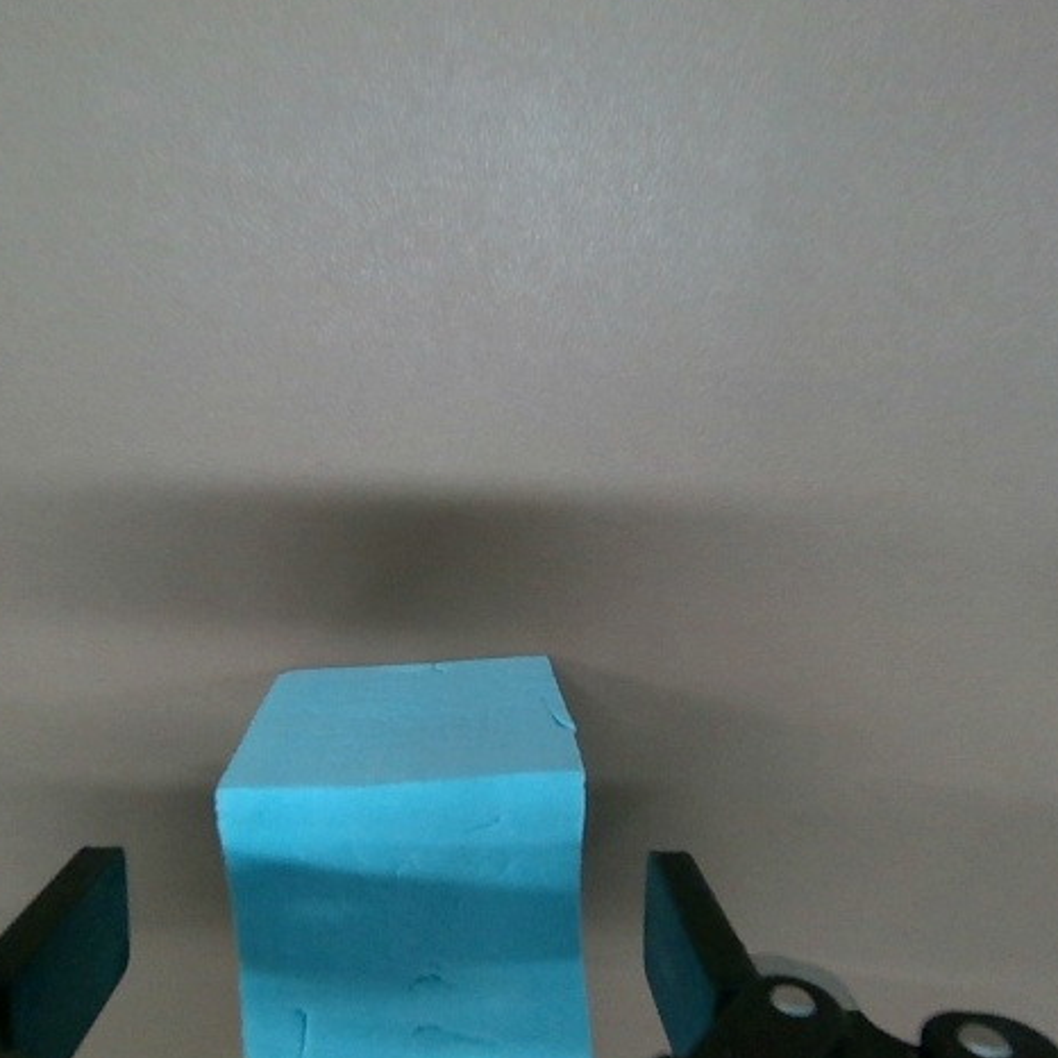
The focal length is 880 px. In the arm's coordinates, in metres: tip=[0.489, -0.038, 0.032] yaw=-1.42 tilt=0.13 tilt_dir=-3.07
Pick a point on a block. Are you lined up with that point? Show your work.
Block: at (405, 882)
Spot straight below the gripper: (390, 871)
Gap right in the image ≈ 0.003 m
Gap up in the image ≈ 0.010 m
Image right, in the arm's axes = (cos(yaw), sin(yaw)) = (cos(-1.42), sin(-1.42)) = (0.150, -0.989)
Image up, in the arm's axes = (-sin(yaw), cos(yaw)) = (0.989, 0.150)
Move = gap right × image right + gap up × image up = 0.003 × (0.150, -0.989) + 0.010 × (0.989, 0.150) = (0.010, -0.001) m
Goal = tip + move = (0.489, -0.038) + (0.010, -0.001) = (0.499, -0.039) m
Length of the move = √(0.010² + (-0.001)²) = 0.010 m
Lined up (within 0.02 m)? 0.010 < 0.02, so yes
